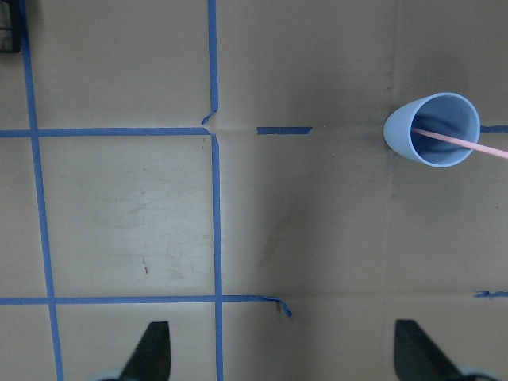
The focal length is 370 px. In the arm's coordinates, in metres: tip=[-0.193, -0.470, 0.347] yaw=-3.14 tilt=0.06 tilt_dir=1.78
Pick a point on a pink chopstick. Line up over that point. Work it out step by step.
Pink chopstick: at (487, 150)
Where the gripper would land: (261, 191)
Error right in the picture ≈ 0.232 m
Error up in the picture ≈ 0.062 m
Picture right, in the arm's axes = (cos(yaw), sin(yaw)) = (cos(-3.14), sin(-3.14)) = (-1.000, -0.002)
Picture up, in the arm's axes = (-sin(yaw), cos(yaw)) = (0.002, -1.000)
Move = error right × picture right + error up × picture up = 0.232 × (-1.000, -0.002) + 0.062 × (0.002, -1.000) = (-0.232, -0.062) m
New position = tip + move = (-0.193, -0.470) + (-0.232, -0.062) = (-0.425, -0.532) m
Distance to move = √((-0.232)² + (-0.062)²) = 0.240 m
Lined up before the move (within 0.02 m)? 0.240 ≥ 0.02, so no
